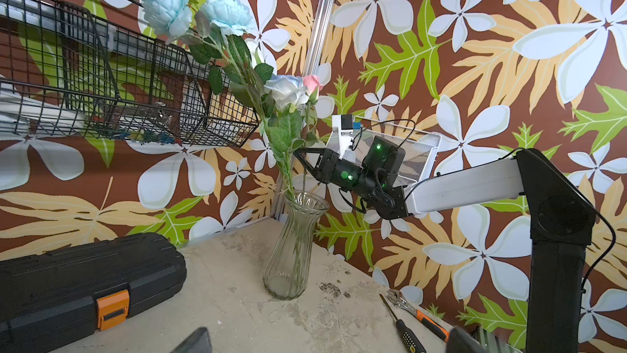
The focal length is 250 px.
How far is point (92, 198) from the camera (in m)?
0.443
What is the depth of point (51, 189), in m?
0.391
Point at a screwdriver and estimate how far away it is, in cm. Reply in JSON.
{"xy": [417, 351], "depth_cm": 50.2}
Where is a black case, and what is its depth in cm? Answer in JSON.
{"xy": [39, 294], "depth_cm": 32.2}
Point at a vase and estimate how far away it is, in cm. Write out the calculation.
Position in the image: (289, 262)
Endpoints: (279, 298), (309, 193)
Span in the image = √((309 - 279)² + (298 - 193)²) = 109 px
True span ≈ 22.6 cm
Distance = focal length · true span / span in the image = 250 · 22.6 / 109 = 51.8 cm
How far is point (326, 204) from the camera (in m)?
0.534
